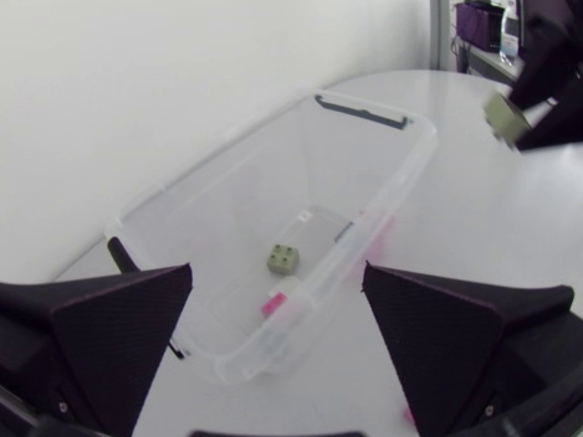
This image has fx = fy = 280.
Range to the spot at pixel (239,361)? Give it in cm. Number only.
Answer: 12.8
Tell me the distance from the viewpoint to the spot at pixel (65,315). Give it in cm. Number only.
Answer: 3.9
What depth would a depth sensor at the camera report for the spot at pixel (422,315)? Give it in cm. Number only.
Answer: 7.0
